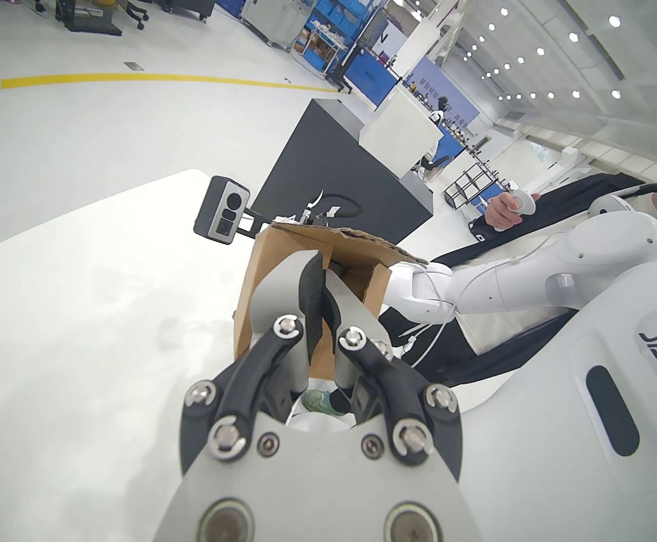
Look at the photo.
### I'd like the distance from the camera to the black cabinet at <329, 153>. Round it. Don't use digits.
Four feet

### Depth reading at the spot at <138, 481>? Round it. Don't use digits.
One foot

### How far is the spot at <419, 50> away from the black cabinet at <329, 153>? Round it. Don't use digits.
Twenty-two feet

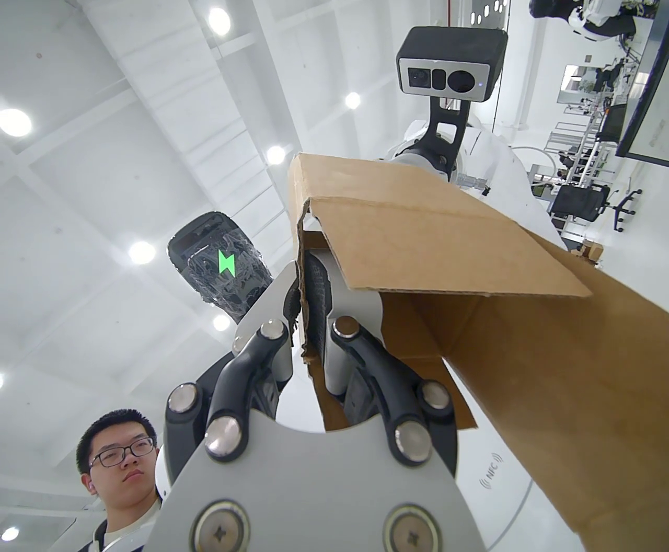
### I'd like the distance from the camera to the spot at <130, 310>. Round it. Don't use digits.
Nine feet

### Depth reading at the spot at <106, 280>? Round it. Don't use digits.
Nine feet

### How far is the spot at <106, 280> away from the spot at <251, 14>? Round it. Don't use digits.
Twelve feet

